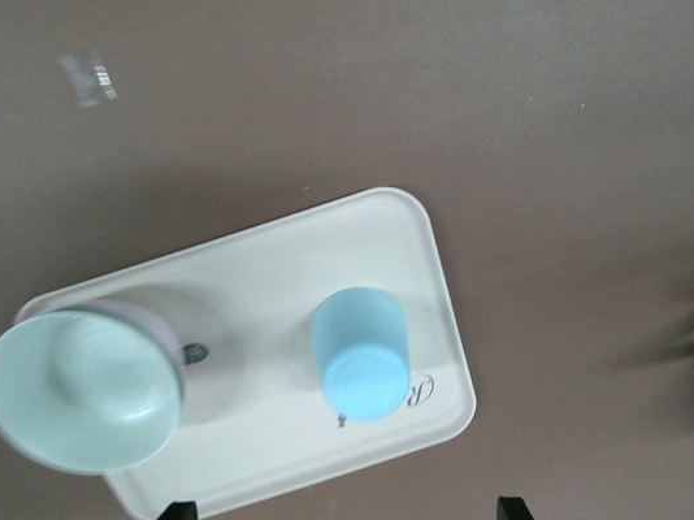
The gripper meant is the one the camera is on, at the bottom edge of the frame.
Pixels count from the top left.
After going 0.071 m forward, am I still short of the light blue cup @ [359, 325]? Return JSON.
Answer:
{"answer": true}
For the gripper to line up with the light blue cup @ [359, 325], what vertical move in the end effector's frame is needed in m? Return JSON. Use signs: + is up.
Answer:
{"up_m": 0.042}
